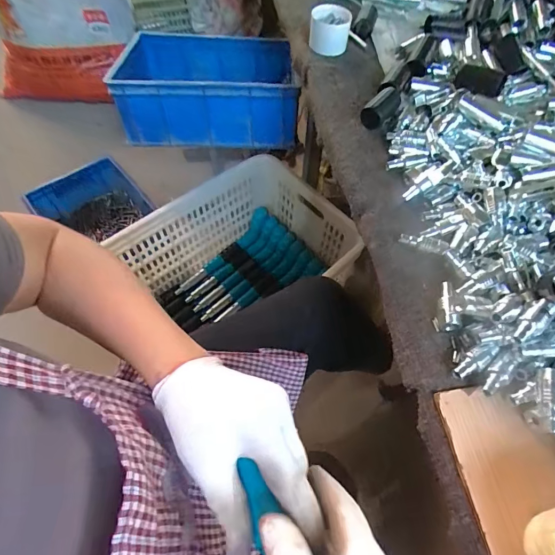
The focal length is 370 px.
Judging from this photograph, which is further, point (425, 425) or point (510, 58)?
point (510, 58)

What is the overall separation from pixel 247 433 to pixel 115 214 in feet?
3.56

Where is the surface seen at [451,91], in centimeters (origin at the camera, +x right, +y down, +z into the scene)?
(26.3, -28.1, 55.7)

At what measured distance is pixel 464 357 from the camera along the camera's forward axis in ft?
1.17

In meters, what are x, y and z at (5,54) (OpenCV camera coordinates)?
(-0.955, -0.783, 1.369)

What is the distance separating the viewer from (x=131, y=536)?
195 millimetres

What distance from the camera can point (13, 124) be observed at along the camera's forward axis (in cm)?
148.4

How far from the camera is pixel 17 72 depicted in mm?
1427

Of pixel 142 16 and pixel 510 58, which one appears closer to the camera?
pixel 510 58

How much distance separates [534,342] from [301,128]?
0.69m

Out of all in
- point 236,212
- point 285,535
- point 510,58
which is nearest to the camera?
point 285,535

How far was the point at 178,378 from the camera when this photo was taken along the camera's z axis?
279 mm

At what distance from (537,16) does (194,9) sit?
1.20 meters

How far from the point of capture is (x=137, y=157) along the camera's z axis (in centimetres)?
142.1

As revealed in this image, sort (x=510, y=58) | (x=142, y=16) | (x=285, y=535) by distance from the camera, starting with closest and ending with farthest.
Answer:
(x=285, y=535)
(x=510, y=58)
(x=142, y=16)

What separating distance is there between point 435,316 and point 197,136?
685 mm

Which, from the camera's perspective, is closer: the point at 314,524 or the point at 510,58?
the point at 314,524

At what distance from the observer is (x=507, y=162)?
17.63 inches

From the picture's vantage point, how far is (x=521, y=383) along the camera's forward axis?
0.34 metres

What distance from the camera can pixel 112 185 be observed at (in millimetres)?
1145

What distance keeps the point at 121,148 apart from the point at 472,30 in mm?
1245

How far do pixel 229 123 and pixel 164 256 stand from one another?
0.35 meters

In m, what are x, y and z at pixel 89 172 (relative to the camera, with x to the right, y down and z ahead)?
(-0.544, -0.305, 1.116)
